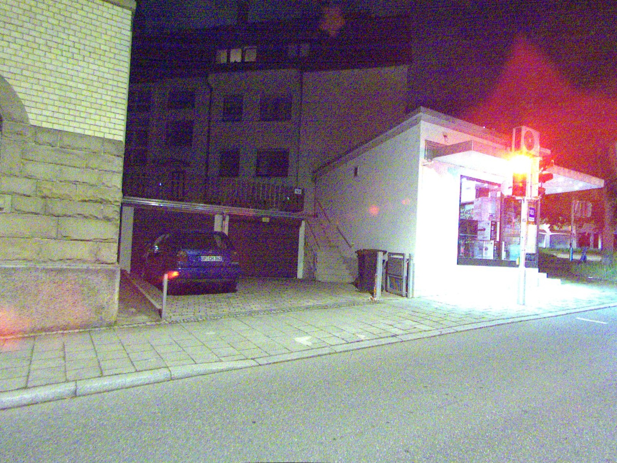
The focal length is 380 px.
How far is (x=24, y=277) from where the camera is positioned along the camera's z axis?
4837 millimetres

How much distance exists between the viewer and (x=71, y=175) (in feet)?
17.1

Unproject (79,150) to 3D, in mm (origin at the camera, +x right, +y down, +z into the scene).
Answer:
(-3234, -1098, 5215)

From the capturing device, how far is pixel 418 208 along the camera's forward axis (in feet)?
30.0

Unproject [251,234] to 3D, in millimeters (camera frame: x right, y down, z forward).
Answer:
(-1987, 92, 13147)

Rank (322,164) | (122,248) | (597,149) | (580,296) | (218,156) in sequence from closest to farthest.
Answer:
(580,296) → (122,248) → (322,164) → (597,149) → (218,156)

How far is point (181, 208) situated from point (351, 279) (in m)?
5.92

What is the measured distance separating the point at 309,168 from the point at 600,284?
11.3 m

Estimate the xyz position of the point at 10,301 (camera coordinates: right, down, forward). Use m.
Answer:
(-3.88, 0.88, 4.74)

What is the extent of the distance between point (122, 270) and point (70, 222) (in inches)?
227

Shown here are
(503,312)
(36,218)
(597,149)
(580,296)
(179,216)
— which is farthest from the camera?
(597,149)

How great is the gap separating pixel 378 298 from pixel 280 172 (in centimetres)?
1151

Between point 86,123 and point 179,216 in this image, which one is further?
point 179,216

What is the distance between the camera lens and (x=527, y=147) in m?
10.6

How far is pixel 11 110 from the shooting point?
4788 mm

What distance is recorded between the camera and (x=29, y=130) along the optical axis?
492 cm

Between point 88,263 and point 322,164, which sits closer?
point 88,263

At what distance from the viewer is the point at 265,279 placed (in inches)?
442

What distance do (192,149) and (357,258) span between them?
12230 mm

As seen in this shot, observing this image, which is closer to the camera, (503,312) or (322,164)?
(503,312)

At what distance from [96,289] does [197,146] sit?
48.0 ft

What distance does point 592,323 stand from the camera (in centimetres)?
706

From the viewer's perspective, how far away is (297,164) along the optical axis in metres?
17.7
